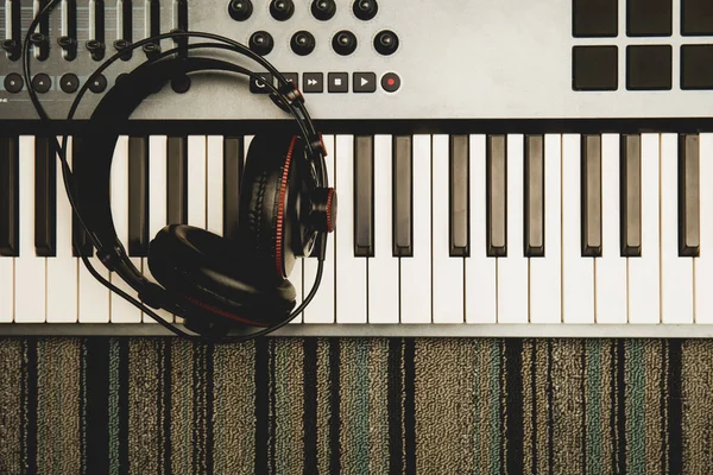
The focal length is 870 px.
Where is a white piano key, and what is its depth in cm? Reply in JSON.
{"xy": [551, 241], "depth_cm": 63.6}
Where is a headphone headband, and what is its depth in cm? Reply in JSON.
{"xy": [107, 143], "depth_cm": 62.9}
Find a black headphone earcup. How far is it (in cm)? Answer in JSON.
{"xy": [218, 277], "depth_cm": 56.3}
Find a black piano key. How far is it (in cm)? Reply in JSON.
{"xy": [497, 195], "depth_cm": 63.6}
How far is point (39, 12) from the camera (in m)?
0.62
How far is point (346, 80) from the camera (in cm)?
62.7
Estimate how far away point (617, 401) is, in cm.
69.9
